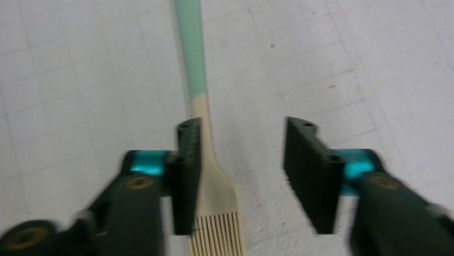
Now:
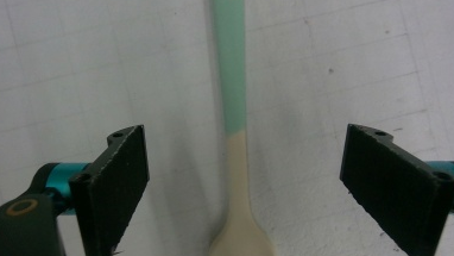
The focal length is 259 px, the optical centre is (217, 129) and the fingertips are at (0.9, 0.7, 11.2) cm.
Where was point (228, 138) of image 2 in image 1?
[193, 103]
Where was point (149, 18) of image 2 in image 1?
[128, 18]
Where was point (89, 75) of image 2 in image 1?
[84, 64]
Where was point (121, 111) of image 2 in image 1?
[109, 89]
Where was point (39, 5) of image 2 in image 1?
[46, 16]
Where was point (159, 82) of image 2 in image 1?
[138, 65]
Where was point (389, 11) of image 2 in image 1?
out of view
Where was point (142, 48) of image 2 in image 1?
[124, 40]
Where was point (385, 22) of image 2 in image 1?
[311, 5]
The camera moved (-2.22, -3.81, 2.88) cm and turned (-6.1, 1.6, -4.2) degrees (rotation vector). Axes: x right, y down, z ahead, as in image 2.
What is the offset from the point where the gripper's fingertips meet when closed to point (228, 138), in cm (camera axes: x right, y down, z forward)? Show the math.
Match in image 1: (193, 103)
Lens distortion: small
Corrected for the turn = (193, 103) rotated by (6.1, -1.6, 4.2) degrees = (188, 73)
Shift in y = 73 − 138 = -65 px
Pixels from centre = 73 − 129 = -56 px
Depth = (focal length × move down − pixels from centre × move ahead) ÷ shift = (259 × (-3.81) − (-56) × 2.88) ÷ (-65) = (-986.79 − (-161.28)) ÷ (-65) = -825.51 ÷ (-65) = 12.7 cm
Right of the camera = (x − centre x) × depth ÷ focal length = (228 − 217) × 12.7 ÷ 259 = 0.5 cm
Down from the camera = (y − centre y) × depth ÷ focal length = (138 − 129) × 12.7 ÷ 259 = 0.4 cm
From the fingertips = (right, down, depth) − fingertips = (0.5, 0.4, 12.7) − (0.9, 0.7, 11.2) = (-0.4, -0.3, 1.5) cm
Between the fingers? maybe
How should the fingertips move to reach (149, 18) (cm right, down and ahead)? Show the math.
Match in image 1: (128, 18)
Lens distortion: small
Corrected for the turn = (128, 18) rotated by (6.1, -1.6, 4.2) degrees = (125, -25)
Shift in y = -25 − 18 = -43 px
Pixels from centre = -25 − 129 = -154 px
Depth = (focal length × move down − pixels from centre × move ahead) ÷ shift = (259 × (-3.81) − (-154) × 2.88) ÷ (-43) = (-986.79 − (-443.52)) ÷ (-43) = -543.27 ÷ (-43) = 12.6 cm
Right of the camera = (x − centre x) × depth ÷ focal length = (149 − 217) × 12.6 ÷ 259 = -3.3 cm
Down from the camera = (y − centre y) × depth ÷ focal length = (18 − 129) × 12.6 ÷ 259 = -5.4 cm
From the fingertips = (right, down, depth) − fingertips = (-3.3, -5.4, 12.6) − (0.9, 0.7, 11.2) = (-4.2, -6.1, 1.4) cm
Between the fingers? no
